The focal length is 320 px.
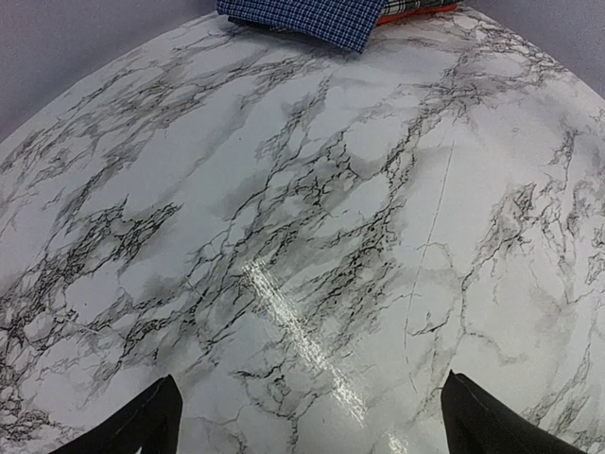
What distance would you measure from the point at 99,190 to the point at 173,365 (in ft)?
0.58

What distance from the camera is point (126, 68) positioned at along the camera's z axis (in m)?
0.34

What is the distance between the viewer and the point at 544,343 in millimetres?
177

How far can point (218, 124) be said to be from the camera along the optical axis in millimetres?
276

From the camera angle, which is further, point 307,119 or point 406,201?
point 307,119

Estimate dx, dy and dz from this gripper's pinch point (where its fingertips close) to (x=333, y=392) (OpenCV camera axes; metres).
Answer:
(0.014, 0.042, 0.082)

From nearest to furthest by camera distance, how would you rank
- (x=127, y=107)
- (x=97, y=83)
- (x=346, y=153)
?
1. (x=346, y=153)
2. (x=127, y=107)
3. (x=97, y=83)

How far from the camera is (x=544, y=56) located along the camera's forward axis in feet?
1.14

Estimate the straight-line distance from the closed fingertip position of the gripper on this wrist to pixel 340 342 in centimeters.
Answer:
9.8

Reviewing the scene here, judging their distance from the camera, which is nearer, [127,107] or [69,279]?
[69,279]

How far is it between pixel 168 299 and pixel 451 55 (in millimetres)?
402

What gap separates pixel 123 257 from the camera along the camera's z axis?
0.718 feet

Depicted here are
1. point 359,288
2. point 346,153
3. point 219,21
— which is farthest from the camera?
point 219,21

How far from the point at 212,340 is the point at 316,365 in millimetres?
68

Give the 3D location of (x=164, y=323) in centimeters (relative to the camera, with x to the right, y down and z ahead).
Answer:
(-9.8, 6.1, 19.6)

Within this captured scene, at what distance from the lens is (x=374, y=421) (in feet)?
0.54

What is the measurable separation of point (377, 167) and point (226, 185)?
0.396ft

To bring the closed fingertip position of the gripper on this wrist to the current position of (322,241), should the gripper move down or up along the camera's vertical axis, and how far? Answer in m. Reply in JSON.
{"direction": "up", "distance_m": 0.047}

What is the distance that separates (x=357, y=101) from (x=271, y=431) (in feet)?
0.92

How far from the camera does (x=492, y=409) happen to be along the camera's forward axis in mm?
65

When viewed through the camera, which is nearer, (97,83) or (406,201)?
(406,201)

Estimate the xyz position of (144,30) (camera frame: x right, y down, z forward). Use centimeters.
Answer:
(-25.3, -31.1, 37.8)

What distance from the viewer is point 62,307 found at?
200 millimetres

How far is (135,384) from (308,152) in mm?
219

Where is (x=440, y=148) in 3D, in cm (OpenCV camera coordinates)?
(11.4, -7.3, 25.5)

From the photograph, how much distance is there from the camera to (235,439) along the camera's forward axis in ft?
0.53

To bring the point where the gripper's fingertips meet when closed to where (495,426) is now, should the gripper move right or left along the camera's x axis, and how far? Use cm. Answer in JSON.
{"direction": "right", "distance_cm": 4.5}
